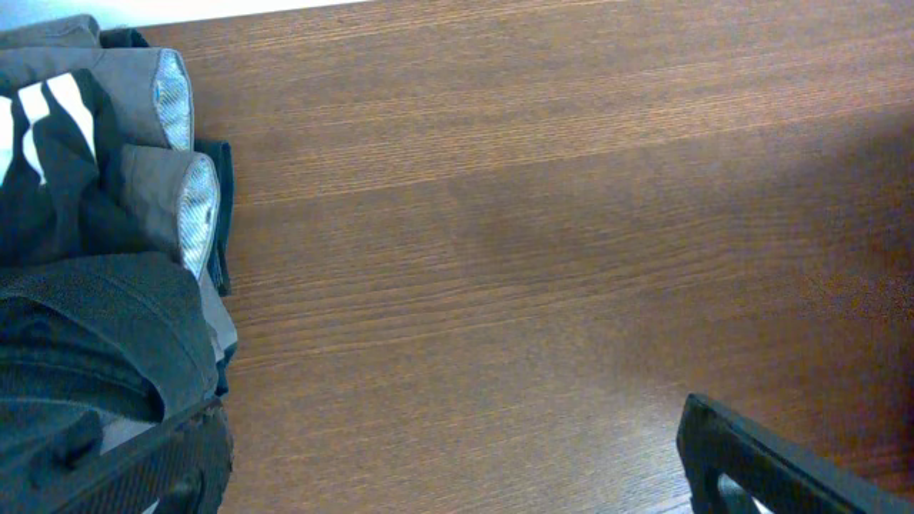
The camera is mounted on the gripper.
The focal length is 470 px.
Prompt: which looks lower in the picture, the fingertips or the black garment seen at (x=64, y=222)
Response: The fingertips.

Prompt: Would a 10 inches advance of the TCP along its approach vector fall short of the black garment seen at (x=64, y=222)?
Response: No.

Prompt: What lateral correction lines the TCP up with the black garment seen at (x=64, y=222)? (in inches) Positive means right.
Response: -7.1

